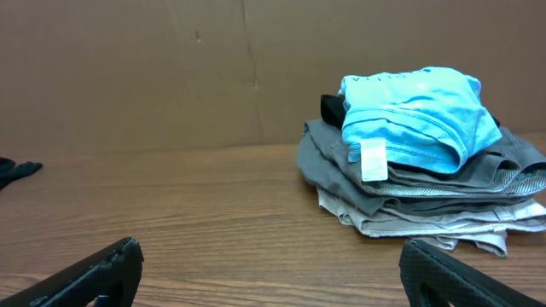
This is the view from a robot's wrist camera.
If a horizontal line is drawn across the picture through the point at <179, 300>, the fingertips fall above it.
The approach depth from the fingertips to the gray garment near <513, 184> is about 19.1 cm.
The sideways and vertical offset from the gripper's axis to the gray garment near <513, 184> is 26.7 cm to the right and 8.7 cm down.
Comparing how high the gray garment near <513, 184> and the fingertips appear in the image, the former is higher.
